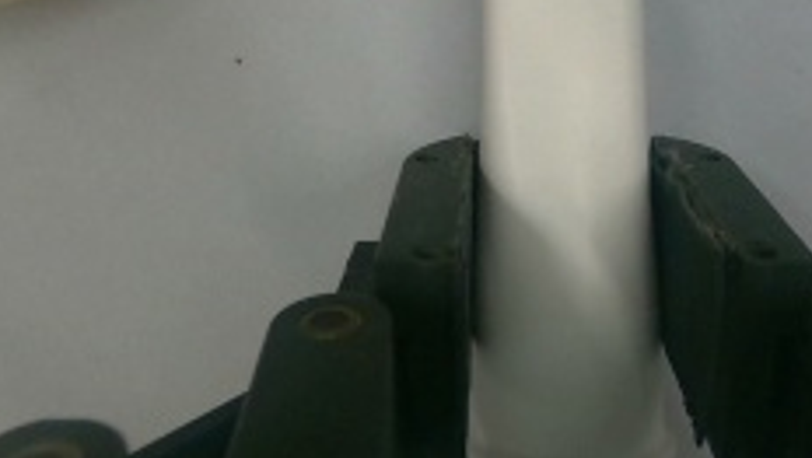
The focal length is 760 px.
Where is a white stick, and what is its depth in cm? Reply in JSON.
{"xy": [554, 89], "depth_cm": 8.2}
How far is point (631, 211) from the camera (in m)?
0.084
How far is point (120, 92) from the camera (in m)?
0.111
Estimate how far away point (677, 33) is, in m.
0.108
